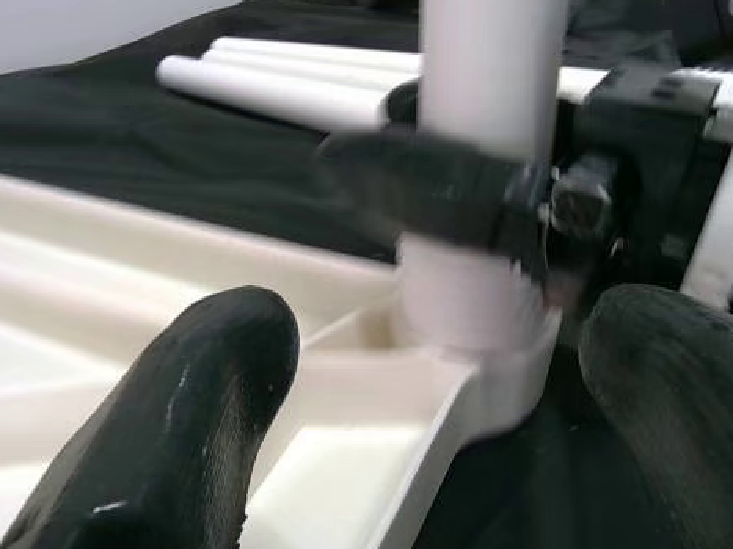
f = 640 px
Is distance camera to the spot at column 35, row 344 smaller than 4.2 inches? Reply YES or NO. NO
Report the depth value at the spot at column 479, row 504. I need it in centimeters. 15.8 centimeters.
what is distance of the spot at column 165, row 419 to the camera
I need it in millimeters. About 63 millimeters.
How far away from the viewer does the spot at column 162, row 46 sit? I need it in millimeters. Somewhere near 509 millimeters.
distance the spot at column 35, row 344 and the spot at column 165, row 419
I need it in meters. About 0.172 meters, straight-line.
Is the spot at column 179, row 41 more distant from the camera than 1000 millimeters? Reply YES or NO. NO
